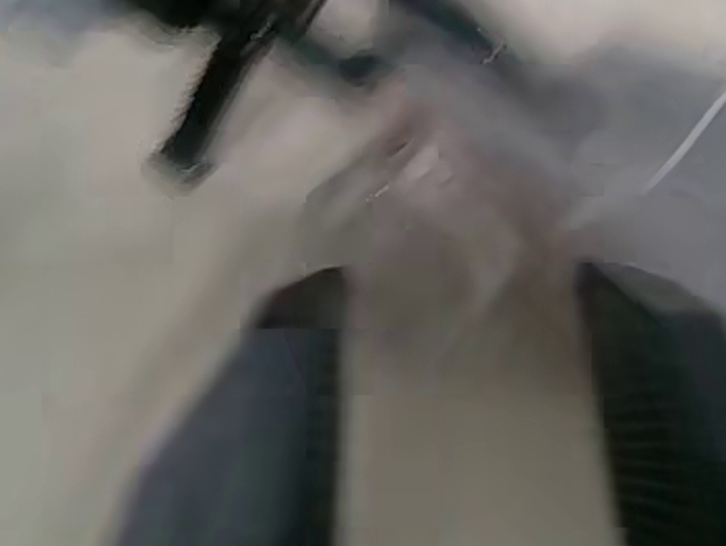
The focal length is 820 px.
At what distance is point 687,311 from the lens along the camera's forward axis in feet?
0.26

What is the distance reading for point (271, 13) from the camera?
17.2 cm

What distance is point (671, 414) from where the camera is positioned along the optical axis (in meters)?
0.07

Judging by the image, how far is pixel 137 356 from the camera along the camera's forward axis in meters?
0.18

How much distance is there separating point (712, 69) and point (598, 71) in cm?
3.7

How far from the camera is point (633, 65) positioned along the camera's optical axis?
245 mm

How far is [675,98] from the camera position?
0.23 meters

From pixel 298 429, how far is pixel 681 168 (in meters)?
0.17

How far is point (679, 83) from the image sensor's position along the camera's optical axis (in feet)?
0.78

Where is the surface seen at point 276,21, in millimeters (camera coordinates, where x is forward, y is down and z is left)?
(174, -54, 18)

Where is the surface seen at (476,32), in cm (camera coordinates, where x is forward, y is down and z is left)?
(19.9, -6.0, -2.8)

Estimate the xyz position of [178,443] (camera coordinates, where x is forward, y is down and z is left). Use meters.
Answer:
(0.069, 0.014, 0.015)

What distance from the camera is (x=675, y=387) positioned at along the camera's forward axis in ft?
0.23

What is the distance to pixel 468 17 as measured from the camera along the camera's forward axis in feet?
0.65
